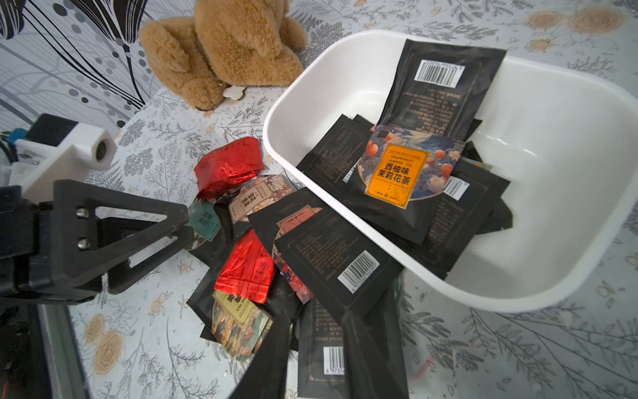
(1) If the brown plush toy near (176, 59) were pushed to the right in the image, would it end up nearer the photo's centre?
Solution: Yes
(2) If you faced the camera, which of your ears, left or right, would be farther from the brown plush toy?
Solution: Left
(3) Going by the picture, should the white storage box near (555, 136) be shifted right or left to make it more off-centre?
Solution: Right
(4) If the white storage box near (555, 136) were shoved to the left across the picture, would it head toward the middle or the edge?
Solution: The middle
